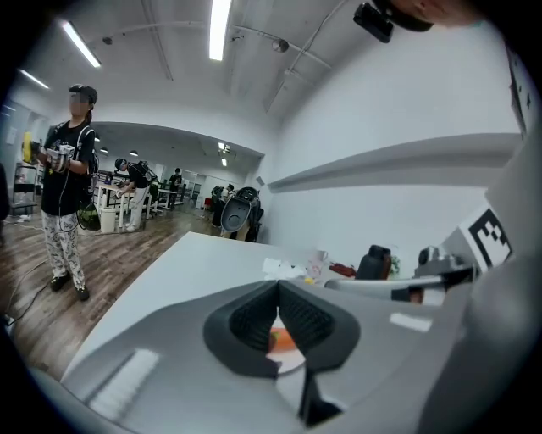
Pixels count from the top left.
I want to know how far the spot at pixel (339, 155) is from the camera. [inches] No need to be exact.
~33 in.
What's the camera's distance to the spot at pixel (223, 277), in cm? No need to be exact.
~38 cm.
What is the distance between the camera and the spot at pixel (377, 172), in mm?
~675 mm.
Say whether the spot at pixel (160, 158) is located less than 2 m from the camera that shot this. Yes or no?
No.
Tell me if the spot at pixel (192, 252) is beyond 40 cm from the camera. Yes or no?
Yes.
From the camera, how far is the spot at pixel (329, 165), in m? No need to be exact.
~0.96 m.
